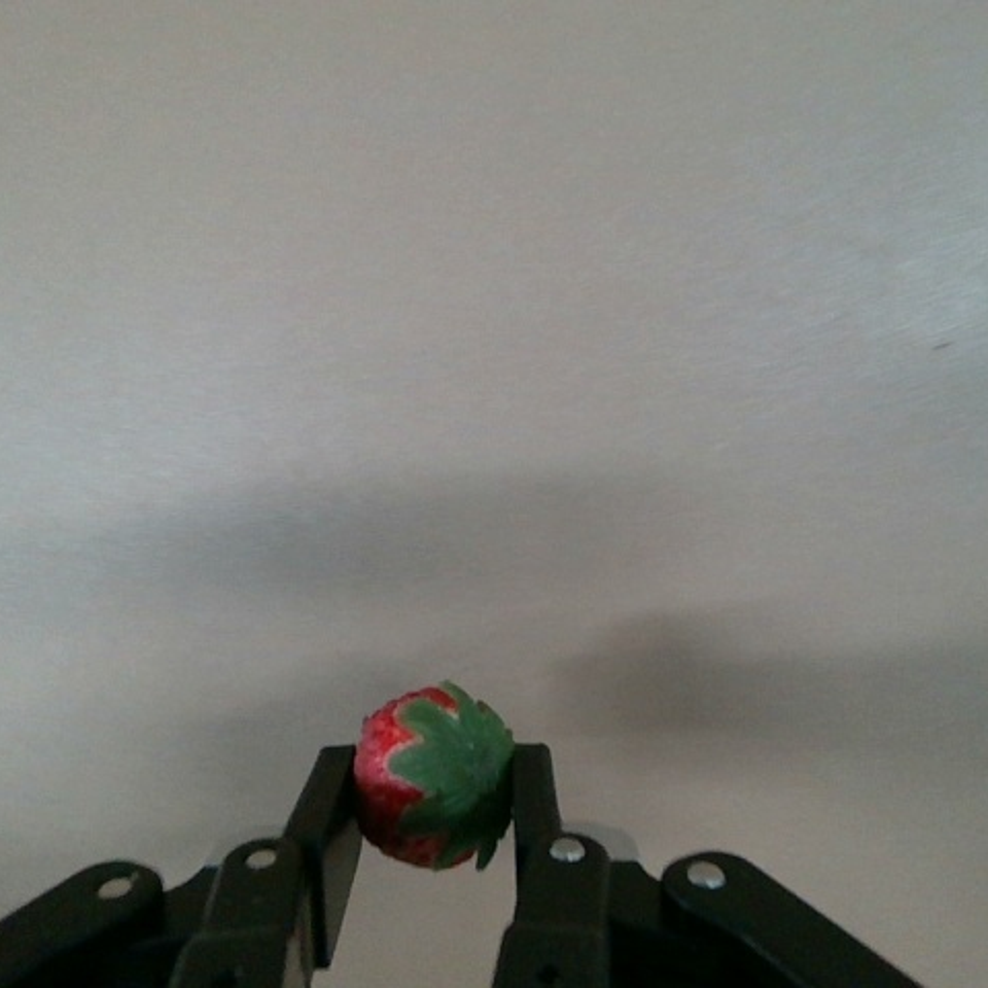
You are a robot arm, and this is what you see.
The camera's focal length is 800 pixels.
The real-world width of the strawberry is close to 0.027 m.
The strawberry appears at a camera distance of 0.136 m.
